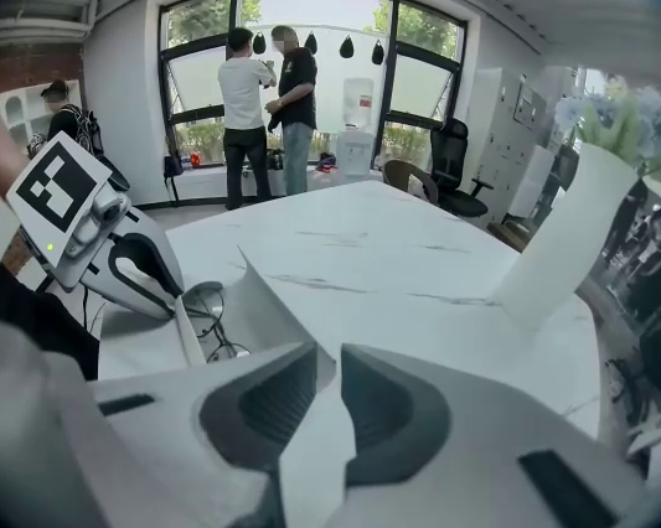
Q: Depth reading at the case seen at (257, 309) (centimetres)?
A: 19.0 cm.
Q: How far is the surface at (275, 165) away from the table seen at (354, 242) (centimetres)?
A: 201.4 cm.
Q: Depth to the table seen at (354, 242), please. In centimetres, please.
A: 30.1 cm.
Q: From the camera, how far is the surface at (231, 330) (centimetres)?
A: 16.8 cm.
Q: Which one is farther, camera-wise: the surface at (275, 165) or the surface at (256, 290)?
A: The surface at (275, 165).
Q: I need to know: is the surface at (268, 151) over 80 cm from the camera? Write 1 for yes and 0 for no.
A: 1
